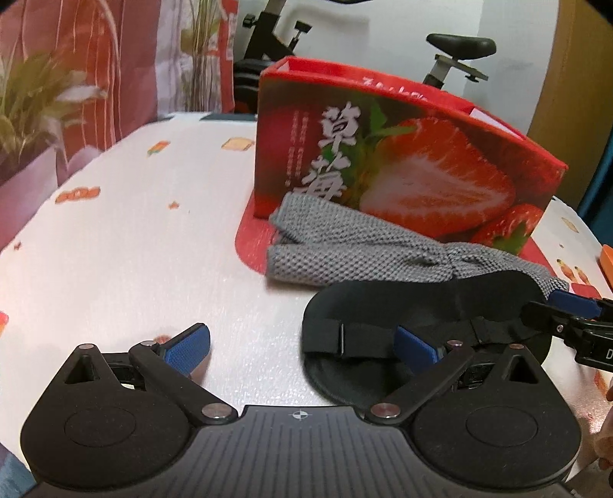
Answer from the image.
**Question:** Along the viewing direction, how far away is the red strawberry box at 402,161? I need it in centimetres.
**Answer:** Maybe 20.3 cm.

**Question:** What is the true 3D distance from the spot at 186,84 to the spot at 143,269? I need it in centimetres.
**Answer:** Roughly 50.3 cm.

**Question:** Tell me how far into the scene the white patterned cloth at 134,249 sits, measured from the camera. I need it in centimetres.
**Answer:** About 20.1 cm from the camera.

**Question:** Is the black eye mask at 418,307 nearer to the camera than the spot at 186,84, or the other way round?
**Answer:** That would be the black eye mask at 418,307.

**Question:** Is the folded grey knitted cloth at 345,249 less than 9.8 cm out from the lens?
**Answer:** no

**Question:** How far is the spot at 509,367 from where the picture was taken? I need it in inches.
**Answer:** Its depth is about 2.8 in.

